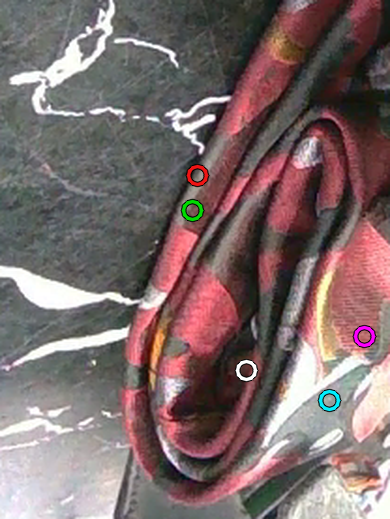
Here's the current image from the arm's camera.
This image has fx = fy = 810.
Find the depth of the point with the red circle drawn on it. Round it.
Its depth is about 15 cm.
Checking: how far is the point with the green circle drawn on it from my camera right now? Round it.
Around 15 cm.
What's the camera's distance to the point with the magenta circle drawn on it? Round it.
It's 15 cm away.
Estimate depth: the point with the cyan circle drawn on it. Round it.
The point with the cyan circle drawn on it sits about 16 cm away.
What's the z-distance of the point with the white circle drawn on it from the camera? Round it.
Maybe 17 cm.
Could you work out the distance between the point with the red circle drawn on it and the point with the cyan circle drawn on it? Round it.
Just about 5 cm.
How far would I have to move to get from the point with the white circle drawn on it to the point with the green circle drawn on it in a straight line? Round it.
Somewhere around 4 cm.
